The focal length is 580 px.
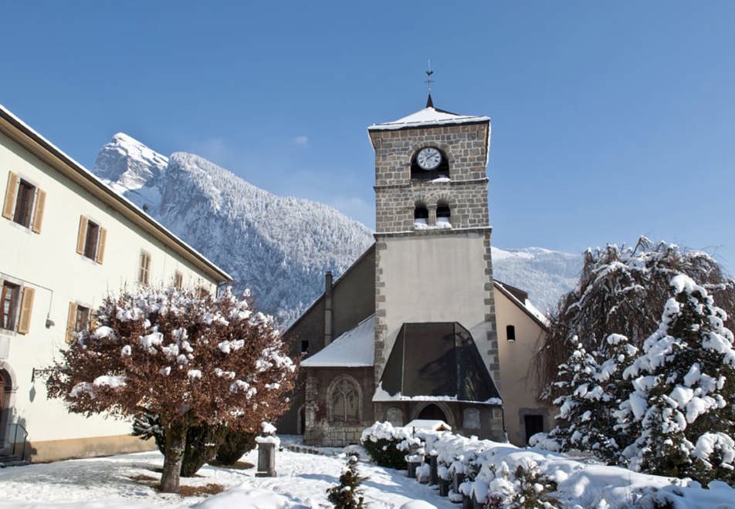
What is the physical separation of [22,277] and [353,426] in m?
14.1

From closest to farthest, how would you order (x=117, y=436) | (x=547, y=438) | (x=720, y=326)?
(x=720, y=326) < (x=547, y=438) < (x=117, y=436)

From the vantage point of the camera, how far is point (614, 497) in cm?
582

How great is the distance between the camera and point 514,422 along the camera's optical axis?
24875 mm

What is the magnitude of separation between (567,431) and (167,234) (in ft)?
54.6

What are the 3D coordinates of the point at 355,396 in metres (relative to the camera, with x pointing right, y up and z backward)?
(-0.51, -6.08, -24.95)

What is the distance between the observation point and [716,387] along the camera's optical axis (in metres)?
8.15

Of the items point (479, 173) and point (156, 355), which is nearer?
point (156, 355)

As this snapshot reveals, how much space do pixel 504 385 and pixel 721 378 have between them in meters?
17.7

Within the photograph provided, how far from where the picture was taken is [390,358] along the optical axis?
24.6 m

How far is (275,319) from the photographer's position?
14.1 metres

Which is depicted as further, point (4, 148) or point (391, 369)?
point (391, 369)

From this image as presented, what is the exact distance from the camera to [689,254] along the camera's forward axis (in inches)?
742

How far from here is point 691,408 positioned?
782cm

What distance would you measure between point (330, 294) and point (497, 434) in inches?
453

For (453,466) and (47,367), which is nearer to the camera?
(453,466)

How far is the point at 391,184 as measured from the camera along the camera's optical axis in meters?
27.3

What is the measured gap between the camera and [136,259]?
21297 millimetres

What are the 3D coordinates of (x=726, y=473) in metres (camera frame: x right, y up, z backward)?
(4.87, -2.97, -7.91)

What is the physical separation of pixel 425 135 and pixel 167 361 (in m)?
20.0

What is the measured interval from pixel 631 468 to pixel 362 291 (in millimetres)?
22364

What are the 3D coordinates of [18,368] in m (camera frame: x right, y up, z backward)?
(-8.80, -2.88, -14.76)

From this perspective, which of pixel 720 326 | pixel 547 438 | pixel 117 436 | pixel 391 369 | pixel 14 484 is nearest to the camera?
pixel 720 326
